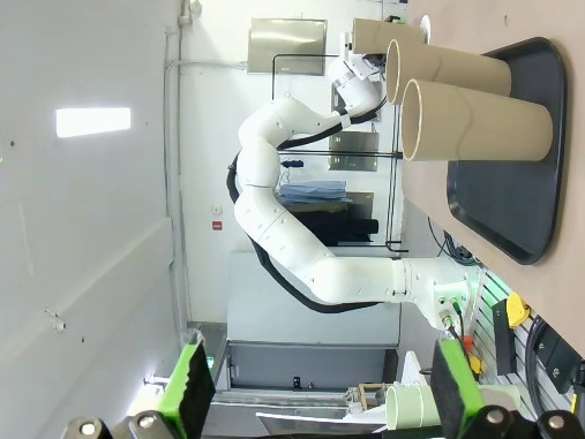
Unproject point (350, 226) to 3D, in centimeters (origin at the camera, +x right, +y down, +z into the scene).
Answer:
(61.8, 7.3, 446.4)

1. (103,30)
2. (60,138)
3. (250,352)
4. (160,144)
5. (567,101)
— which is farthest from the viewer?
(250,352)

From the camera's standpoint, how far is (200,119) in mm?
4775

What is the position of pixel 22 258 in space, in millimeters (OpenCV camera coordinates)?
(-1517, 207, 2008)

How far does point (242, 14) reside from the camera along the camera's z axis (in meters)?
4.567

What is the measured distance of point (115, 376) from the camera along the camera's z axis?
3148 mm

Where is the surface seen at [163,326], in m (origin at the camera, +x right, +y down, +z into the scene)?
(-1.486, 1.212, 4.530)

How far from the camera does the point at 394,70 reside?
0.533 m

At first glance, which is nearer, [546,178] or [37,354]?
[546,178]

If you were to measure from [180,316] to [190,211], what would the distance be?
1.322 m

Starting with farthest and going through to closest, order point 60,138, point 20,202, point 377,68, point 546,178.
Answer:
point 60,138 > point 20,202 > point 377,68 > point 546,178

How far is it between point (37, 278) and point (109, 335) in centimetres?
100.5

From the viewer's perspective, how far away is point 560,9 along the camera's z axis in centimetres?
34.5

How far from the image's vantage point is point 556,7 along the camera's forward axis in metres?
0.352

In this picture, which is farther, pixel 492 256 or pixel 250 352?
pixel 250 352

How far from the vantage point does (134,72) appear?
11.614ft

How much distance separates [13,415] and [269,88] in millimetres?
4068

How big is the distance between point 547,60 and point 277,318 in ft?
15.057

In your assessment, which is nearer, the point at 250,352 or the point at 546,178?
the point at 546,178

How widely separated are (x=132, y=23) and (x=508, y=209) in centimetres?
377.6

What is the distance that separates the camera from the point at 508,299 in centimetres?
73.2

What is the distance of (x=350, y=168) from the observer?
184.90 inches

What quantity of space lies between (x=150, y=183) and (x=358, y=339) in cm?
288.4
